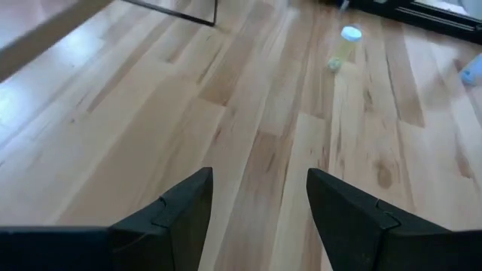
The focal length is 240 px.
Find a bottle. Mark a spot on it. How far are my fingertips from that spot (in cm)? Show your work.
Where the fingertips would meet: at (265, 180), depth ~ 11.0 cm
Bottle: at (350, 32), depth ~ 32.5 cm
Ahead = object depth - fingertip depth = 32.5 - 11.0 = 21.5 cm
Right of the fingertips ~ 13.5 cm
Down from the fingertips ~ -16.0 cm
Total distance = sqrt(ahead**2 + right**2 + down**2) = sqrt(21.5**2 + 13.5**2 + (-16.0)**2) = 30.0 cm
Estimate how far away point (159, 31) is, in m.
0.364
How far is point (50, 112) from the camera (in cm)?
25.6
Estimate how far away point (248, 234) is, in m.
0.217
